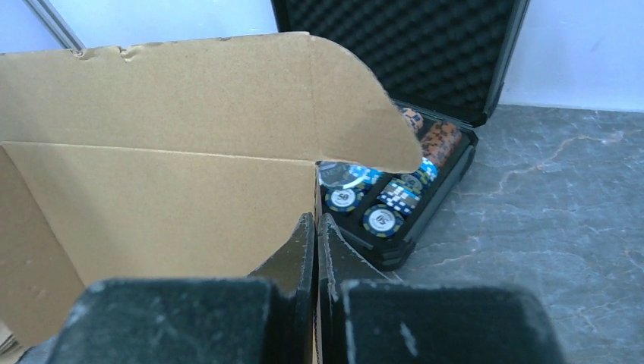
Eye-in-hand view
Query: Determine whether the poker chip at [383, 220] is wider than 6.4 cm. Yes or no?
Result: no
Query: So how far away from us is the cardboard at [166, 136] in this picture?
Result: 17.1 cm
Query: distance from camera to the poker chip at [383, 220]?
Result: 34.9 cm
